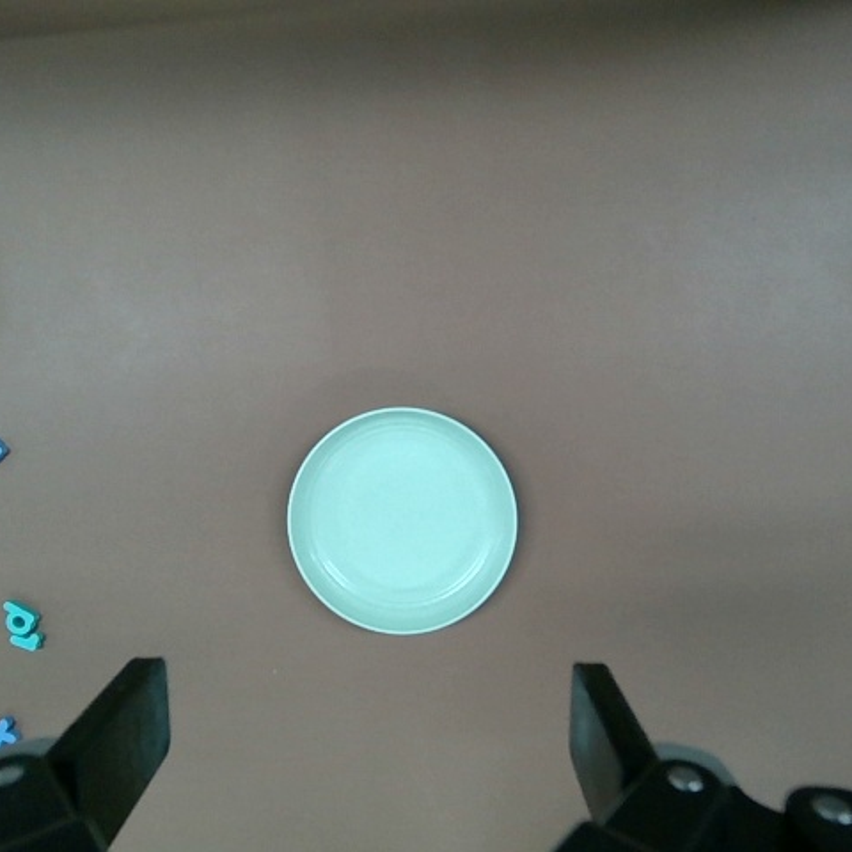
Question: Am I right that the mint-green plate is wider than 44 cm?
Answer: nope

Question: Could you estimate how far the mint-green plate is from the camera?
Answer: about 61.2 cm

